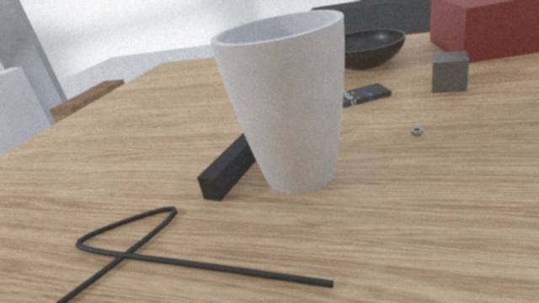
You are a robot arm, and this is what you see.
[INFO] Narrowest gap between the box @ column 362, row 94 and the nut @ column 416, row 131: 0.094 metres
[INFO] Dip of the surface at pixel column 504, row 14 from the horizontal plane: 90 degrees
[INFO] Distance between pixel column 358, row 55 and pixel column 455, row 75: 0.135 metres
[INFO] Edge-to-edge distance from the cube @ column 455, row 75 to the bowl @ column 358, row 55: 0.072 metres
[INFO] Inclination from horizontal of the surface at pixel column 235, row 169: 90 degrees
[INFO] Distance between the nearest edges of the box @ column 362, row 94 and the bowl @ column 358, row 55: 0.054 metres
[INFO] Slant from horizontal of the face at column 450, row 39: 90 degrees
